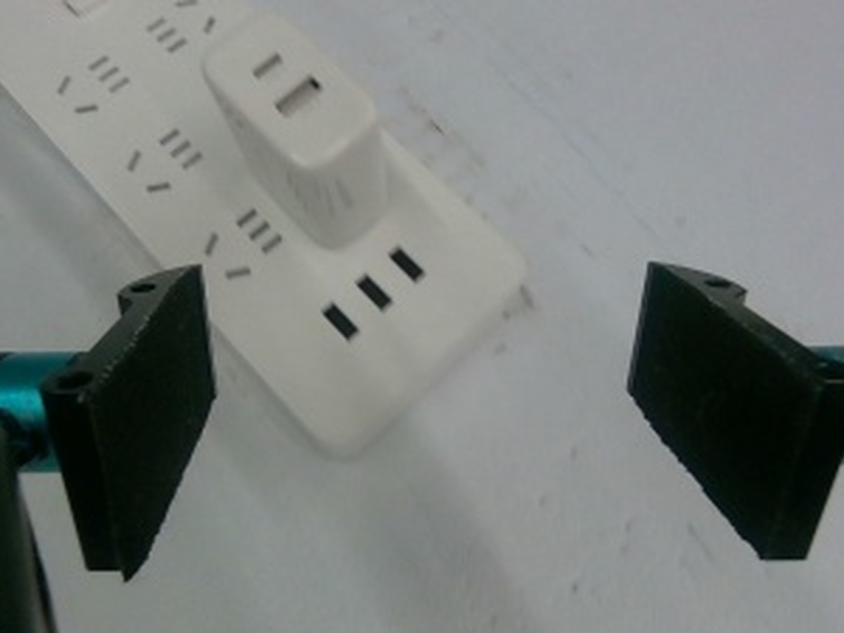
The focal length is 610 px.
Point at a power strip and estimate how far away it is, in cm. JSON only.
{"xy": [339, 296], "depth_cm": 18.8}
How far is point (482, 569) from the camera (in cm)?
19.2
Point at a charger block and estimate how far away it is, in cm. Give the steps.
Position in the image: (302, 130)
Edges: (226, 40), (381, 214)
Apparent size = √((381 − 226)² + (214 − 40)²) = 233 px
True size ≈ 6.5 cm
Distance = focal length × true size / apparent size = 610 × 6.5 / 233 = 17.0 cm
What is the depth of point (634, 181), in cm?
23.6
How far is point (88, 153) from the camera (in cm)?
20.5
